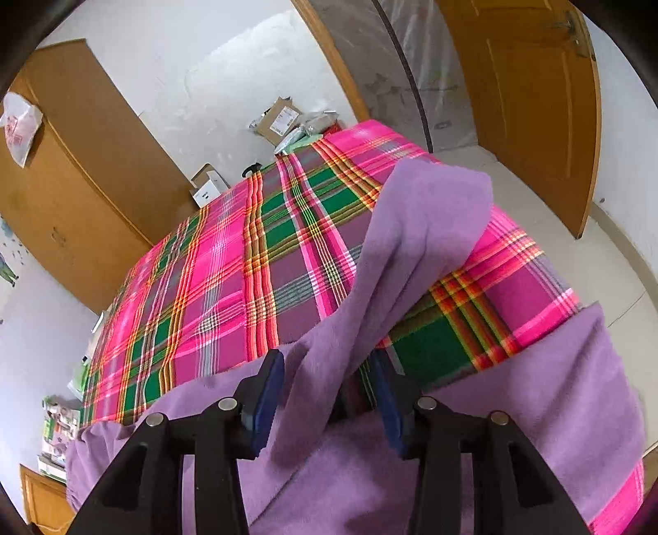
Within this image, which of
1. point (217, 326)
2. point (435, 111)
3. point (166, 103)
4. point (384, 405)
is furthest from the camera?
point (435, 111)

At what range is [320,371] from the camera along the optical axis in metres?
0.126

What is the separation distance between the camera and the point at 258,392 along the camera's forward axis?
0.276ft

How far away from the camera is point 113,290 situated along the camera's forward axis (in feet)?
3.140

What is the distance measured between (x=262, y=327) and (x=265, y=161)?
4.084ft

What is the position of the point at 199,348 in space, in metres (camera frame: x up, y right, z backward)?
(-0.060, -0.127, -0.224)

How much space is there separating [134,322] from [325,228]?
371 mm

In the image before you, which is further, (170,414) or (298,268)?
(298,268)

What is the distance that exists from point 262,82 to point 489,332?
1.309 metres

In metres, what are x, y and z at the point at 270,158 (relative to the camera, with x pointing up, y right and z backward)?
(0.687, -0.298, -1.182)

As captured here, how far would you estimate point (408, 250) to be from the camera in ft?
0.478

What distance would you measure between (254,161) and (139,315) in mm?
1102

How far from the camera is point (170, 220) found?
3.229ft

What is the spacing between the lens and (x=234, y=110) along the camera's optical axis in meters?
0.955

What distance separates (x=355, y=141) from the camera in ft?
1.193

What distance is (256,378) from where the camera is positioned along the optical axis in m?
0.093

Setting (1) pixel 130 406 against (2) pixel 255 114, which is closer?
(1) pixel 130 406
